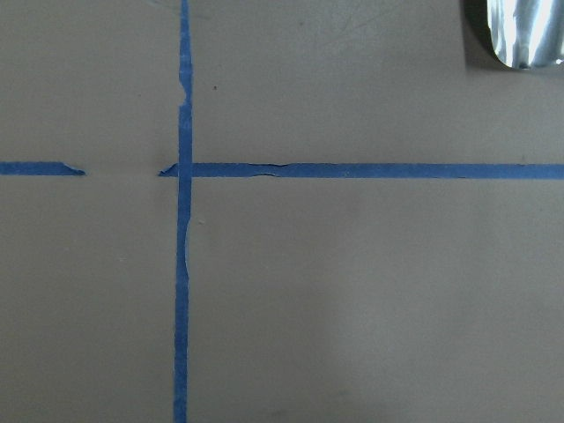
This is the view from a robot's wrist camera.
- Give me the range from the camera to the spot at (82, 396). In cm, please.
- Around 30.0 cm
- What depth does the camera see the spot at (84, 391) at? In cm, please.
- Around 30.0 cm
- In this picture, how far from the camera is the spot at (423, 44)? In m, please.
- Around 0.278 m
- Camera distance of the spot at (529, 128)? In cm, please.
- Around 27.4 cm
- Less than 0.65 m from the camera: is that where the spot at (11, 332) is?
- Yes
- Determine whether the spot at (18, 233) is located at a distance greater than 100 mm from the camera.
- Yes
